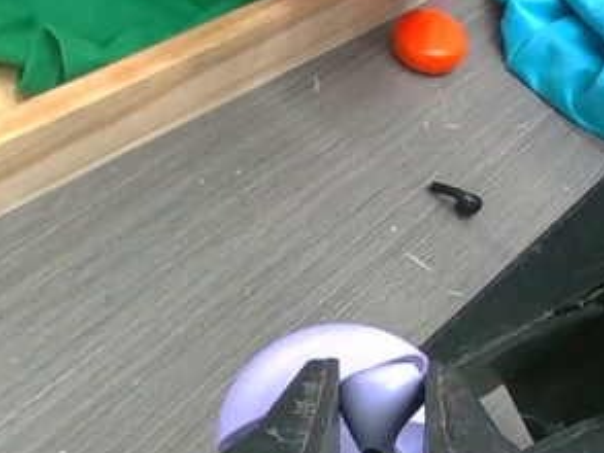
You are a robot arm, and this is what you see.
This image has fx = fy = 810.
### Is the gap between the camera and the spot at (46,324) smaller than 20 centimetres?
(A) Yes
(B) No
B

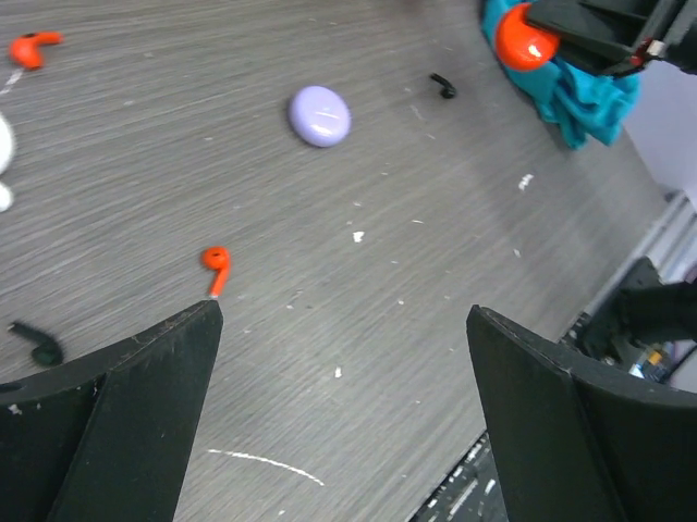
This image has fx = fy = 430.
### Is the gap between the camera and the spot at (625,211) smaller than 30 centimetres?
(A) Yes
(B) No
B

